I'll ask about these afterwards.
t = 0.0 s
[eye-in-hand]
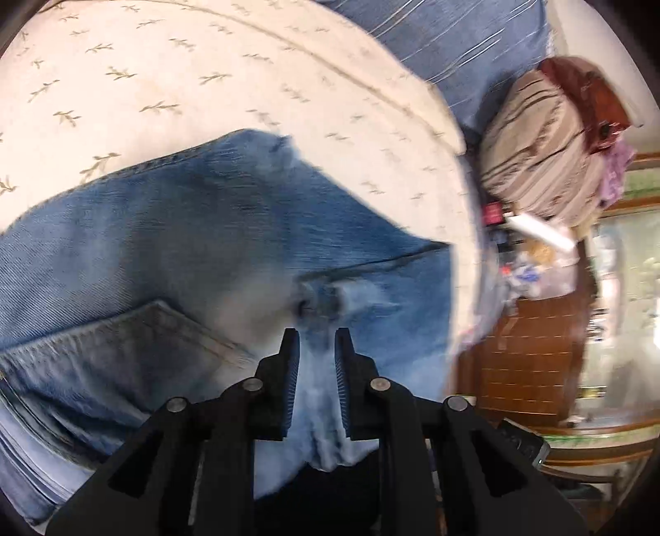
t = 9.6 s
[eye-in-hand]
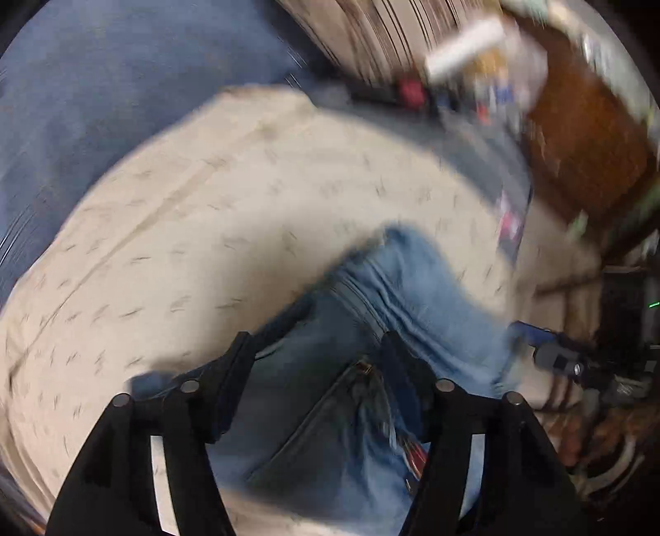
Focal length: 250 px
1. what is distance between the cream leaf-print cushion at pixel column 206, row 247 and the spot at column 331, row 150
18.0 centimetres
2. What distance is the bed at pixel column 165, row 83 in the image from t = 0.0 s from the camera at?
11.4 centimetres
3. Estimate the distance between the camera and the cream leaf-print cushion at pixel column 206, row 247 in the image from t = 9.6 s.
22.0 centimetres
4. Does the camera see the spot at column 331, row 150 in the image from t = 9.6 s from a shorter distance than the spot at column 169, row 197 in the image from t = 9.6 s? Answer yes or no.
No
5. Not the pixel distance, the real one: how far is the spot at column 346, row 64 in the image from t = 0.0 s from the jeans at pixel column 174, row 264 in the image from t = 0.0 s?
28.8 centimetres
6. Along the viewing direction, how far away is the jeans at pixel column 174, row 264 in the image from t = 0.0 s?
10.6 centimetres
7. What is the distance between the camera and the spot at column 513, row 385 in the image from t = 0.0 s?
101.7 centimetres
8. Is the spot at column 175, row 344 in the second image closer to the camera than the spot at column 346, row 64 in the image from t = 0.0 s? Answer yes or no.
Yes
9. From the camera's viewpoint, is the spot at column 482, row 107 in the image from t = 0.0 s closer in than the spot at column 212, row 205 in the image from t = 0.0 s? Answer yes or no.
No
